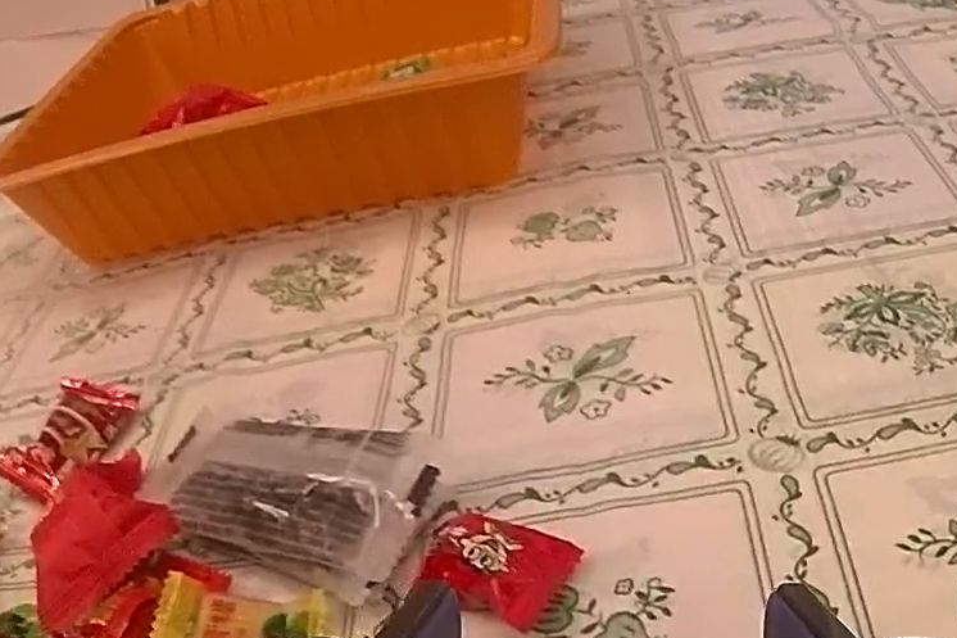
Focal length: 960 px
1. Approaching the red candy at (x=507, y=559) to sweep it apart from the yellow-green packet at (x=228, y=621): come at it from the right or left, in camera terms?
left
2. If the camera image is displayed rotated a half-turn, which side, left or right, would the red candy at (x=507, y=559) be on relative to the yellow-green packet at (x=228, y=621)?
left
